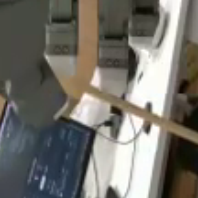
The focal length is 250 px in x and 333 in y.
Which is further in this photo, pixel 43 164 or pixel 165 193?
pixel 165 193

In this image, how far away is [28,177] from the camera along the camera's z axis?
2.842ft

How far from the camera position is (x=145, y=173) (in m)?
0.572

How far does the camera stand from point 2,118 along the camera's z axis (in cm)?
88.9

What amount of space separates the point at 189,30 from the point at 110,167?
0.443 metres

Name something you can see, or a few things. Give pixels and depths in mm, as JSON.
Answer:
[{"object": "thin wooden chopstick", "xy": [154, 120], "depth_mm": 171}]

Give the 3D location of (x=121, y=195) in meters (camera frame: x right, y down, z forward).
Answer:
(0.062, 0.193, 0.698)

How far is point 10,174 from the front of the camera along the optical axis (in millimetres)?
868

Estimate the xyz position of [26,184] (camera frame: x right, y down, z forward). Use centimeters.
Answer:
(-24.1, 21.2, 86.4)

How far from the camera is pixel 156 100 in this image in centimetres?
62.3

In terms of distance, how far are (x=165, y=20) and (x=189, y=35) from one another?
77 mm

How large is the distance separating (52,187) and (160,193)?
42.4 cm

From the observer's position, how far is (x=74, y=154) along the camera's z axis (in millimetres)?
872

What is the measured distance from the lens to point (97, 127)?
970 millimetres

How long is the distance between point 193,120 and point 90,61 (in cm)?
161.1

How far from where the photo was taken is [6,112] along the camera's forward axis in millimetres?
890
